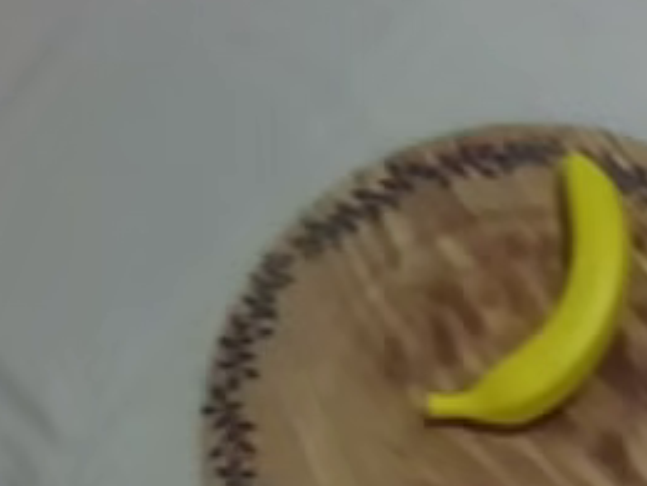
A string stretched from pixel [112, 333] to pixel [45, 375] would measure 1.9 in.
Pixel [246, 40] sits 24.3 in from the camera.
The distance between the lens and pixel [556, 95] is 21.4 in.
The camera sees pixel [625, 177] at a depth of 19.8 in.
